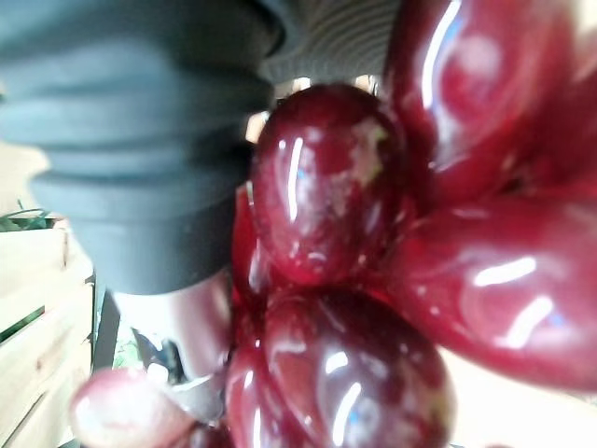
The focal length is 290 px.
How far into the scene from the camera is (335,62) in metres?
0.08

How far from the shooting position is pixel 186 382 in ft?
0.28

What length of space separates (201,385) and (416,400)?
5.8cm

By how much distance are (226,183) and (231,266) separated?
0.03m

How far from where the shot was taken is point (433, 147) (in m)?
0.06

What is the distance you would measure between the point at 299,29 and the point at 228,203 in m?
0.04

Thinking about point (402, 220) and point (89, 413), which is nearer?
point (402, 220)

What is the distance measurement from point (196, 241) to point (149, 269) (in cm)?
1.3

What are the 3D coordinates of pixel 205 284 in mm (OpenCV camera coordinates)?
(-20, 12, 76)

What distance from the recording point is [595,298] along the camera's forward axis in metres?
0.04

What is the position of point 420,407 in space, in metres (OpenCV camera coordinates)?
(0.029, 0.036, 0.062)

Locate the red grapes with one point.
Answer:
(374,252)

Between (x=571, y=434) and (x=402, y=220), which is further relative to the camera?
(x=571, y=434)

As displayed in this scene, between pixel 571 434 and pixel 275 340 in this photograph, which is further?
pixel 571 434

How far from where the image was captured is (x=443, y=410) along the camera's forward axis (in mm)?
64

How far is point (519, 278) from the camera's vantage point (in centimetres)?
4.9

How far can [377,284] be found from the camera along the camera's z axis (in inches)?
2.82

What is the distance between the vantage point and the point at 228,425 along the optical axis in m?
0.09
